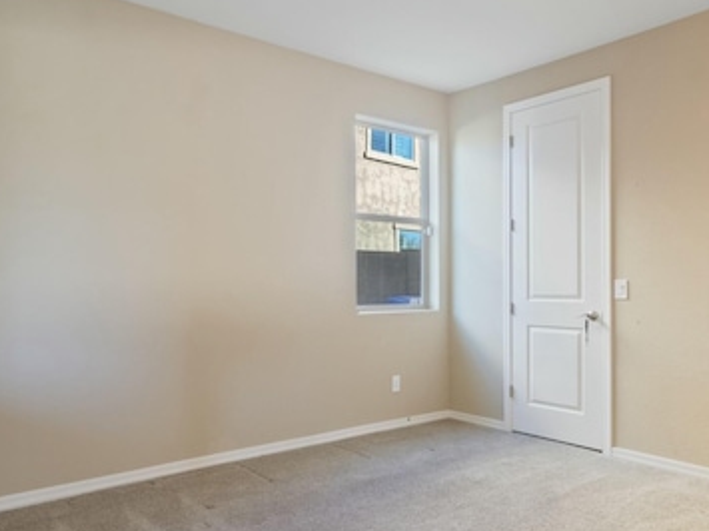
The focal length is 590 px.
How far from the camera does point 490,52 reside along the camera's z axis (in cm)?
402

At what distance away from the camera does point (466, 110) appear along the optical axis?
477cm

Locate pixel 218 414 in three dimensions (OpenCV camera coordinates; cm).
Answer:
(-83, 91, 354)

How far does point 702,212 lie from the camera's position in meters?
3.43

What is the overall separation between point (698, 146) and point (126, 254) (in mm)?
3307

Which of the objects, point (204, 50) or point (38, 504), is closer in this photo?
point (38, 504)

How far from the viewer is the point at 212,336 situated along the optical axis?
3.52m

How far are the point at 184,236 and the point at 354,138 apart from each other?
1515mm

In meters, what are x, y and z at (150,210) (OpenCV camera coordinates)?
(-1.16, -0.31, 3.31)

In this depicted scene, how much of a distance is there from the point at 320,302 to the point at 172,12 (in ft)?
6.60

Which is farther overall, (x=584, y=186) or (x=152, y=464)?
(x=584, y=186)

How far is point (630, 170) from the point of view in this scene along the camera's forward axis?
3.75 metres

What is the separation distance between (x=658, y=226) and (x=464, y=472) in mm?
1889

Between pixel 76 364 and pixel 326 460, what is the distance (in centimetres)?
158

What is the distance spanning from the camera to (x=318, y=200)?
4083mm

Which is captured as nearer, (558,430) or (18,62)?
(18,62)

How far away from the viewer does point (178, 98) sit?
344 centimetres

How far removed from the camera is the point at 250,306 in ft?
12.1

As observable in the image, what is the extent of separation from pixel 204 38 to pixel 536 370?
3.13 metres

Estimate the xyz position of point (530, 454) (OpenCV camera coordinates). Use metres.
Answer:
(1.14, 1.23, 3.79)

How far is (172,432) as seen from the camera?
3356 mm
